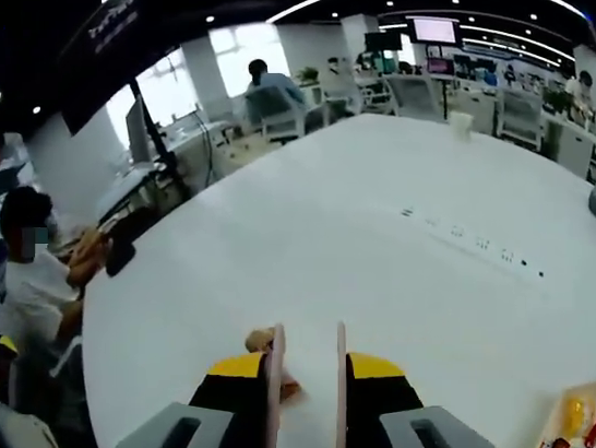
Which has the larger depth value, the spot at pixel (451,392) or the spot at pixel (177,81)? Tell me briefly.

The spot at pixel (177,81).

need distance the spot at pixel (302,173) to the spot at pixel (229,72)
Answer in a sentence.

The distance is about 465.3 cm.

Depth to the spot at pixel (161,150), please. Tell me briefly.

71.3 cm or so.

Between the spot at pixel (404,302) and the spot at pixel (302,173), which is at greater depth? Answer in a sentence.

The spot at pixel (302,173) is farther.

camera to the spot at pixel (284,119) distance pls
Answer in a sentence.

It's roughly 180.2 cm from the lens.

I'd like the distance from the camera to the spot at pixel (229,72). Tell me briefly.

Depth: 381.7 cm.

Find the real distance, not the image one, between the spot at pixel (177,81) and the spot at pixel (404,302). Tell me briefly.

Around 479.5 cm.

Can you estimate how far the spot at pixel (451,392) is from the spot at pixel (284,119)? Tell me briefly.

Around 197.7 cm.

